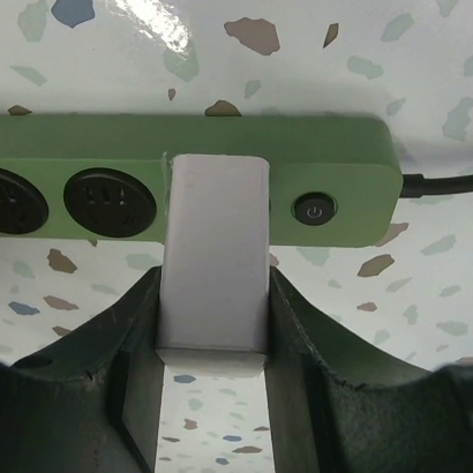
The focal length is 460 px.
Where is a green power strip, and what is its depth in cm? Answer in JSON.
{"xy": [339, 157], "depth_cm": 16.3}
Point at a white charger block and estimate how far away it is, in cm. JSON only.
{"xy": [214, 305], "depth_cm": 11.7}
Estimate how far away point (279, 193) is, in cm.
17.1
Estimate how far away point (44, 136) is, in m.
0.177
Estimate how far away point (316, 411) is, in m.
0.060
